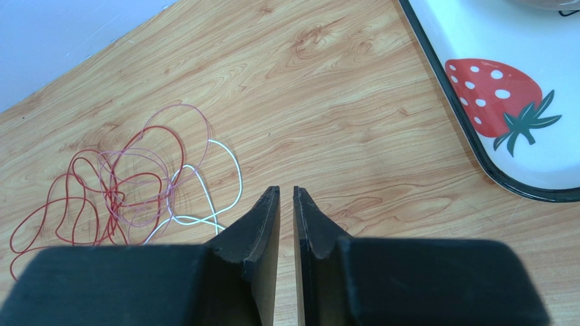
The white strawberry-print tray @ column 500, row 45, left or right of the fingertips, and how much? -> Right by 16.9cm
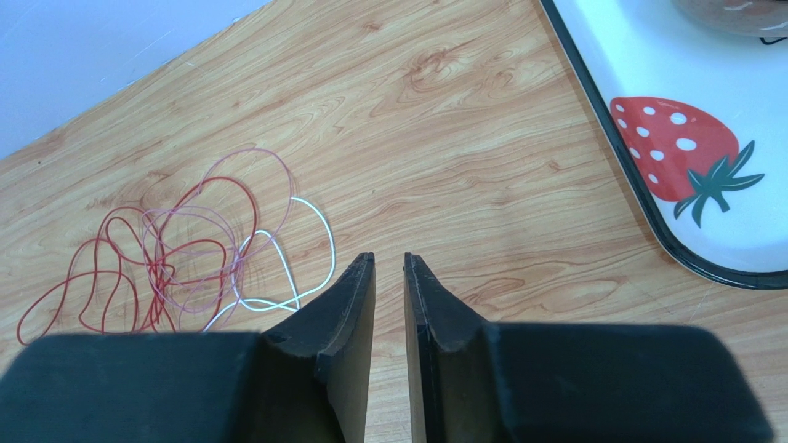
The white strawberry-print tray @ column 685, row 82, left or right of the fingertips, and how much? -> Right by 17.7cm
